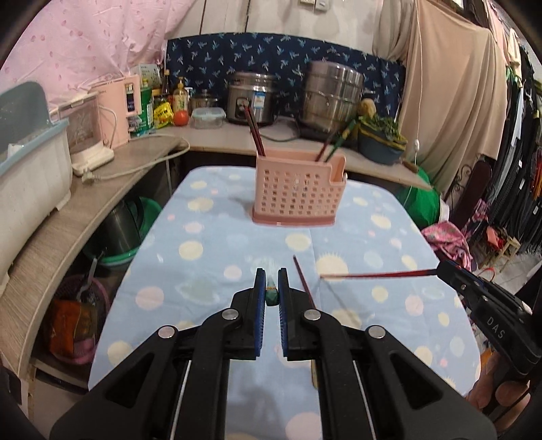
Does the gap between the lens and the point at (x=329, y=88) exceed 10 inches?
yes
Who's farther from the camera here, the point at (x=317, y=51) or the point at (x=402, y=281)? Tell me briefly.
That would be the point at (x=317, y=51).
Tell me the distance between the camera and the point at (x=385, y=239). Tell me briefly.
17.3 inches.
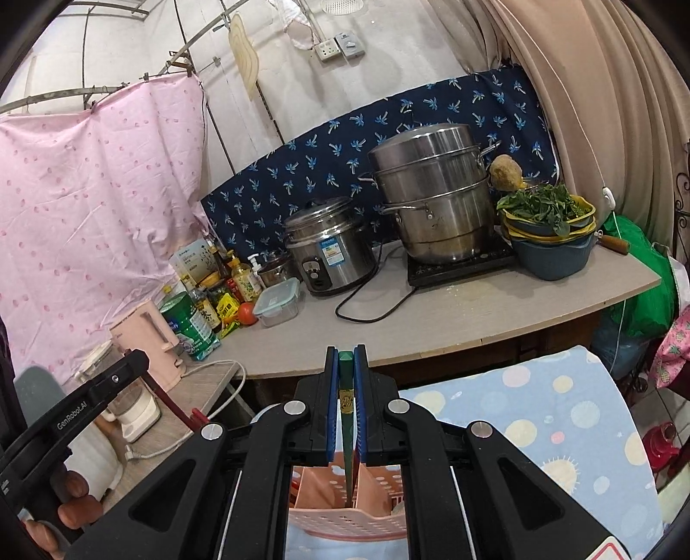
Does the gap between the lens and the point at (x=177, y=196) exceed 20 inches?
yes
Who's farther from the camera here, the point at (x=525, y=265) or the point at (x=146, y=135)? Tell me briefly.
That would be the point at (x=146, y=135).
Tell me the distance between the camera and the point at (x=205, y=194). Tell me briefly.
43.6 inches.
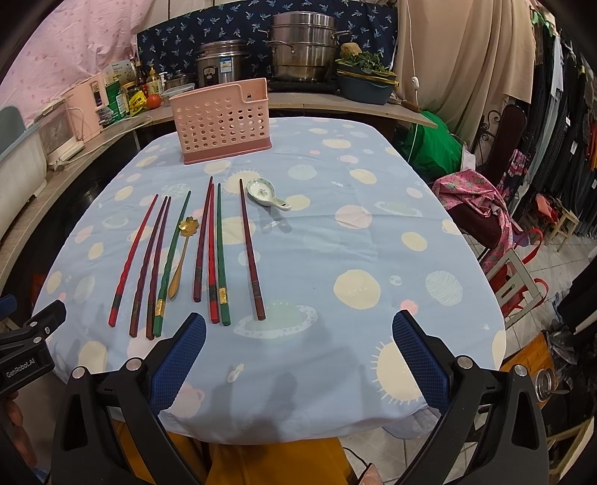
Does the gap between the lens and the point at (x=393, y=396) exceed 4 inches?
yes
Who's farther from the camera here, the point at (x=225, y=205) or the point at (x=275, y=160)? Tell me briefly.
That would be the point at (x=275, y=160).
Tell me the distance between the camera and the point at (x=238, y=276). Tell me briefly.
9.2 inches.
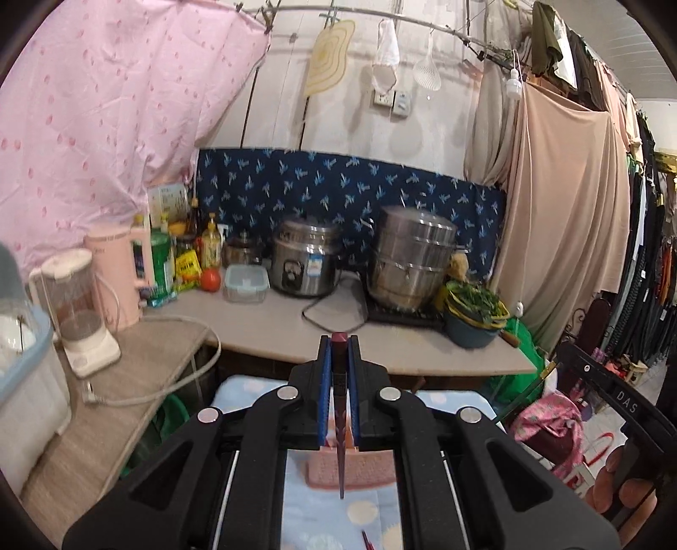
Does the gap between the lens and the point at (x=216, y=101) exceed 20 inches?
yes
Who's farther from the camera here, the point at (x=413, y=126) or the point at (x=399, y=239)? Tell me briefly.
That would be the point at (x=413, y=126).
Tell me the distance between the camera and the point at (x=422, y=103). Tell me briefly.
40.0 inches.
